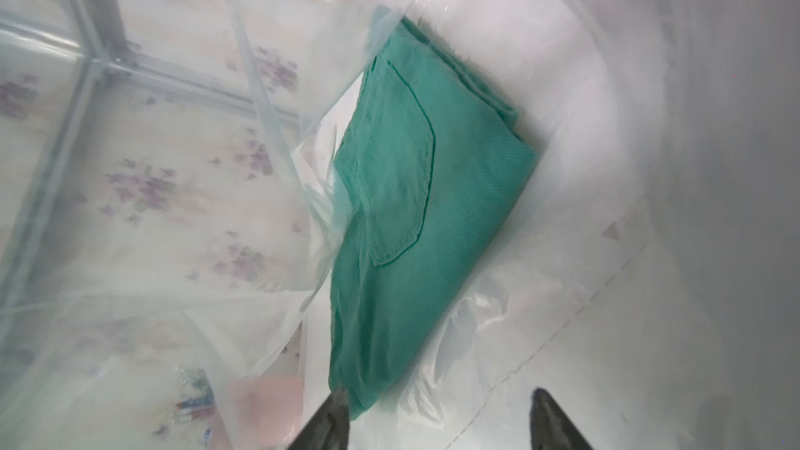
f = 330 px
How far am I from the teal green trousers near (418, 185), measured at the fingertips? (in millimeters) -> 155 millimeters
